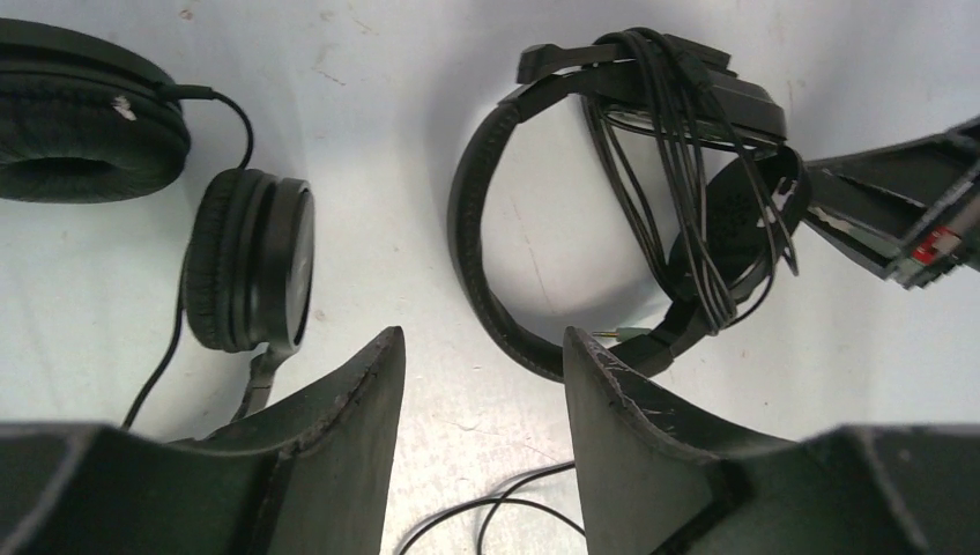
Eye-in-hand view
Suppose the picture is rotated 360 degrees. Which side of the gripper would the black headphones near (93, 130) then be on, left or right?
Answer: left
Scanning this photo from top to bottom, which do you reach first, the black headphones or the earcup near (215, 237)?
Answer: the black headphones
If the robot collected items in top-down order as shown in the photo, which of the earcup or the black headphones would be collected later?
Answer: the earcup
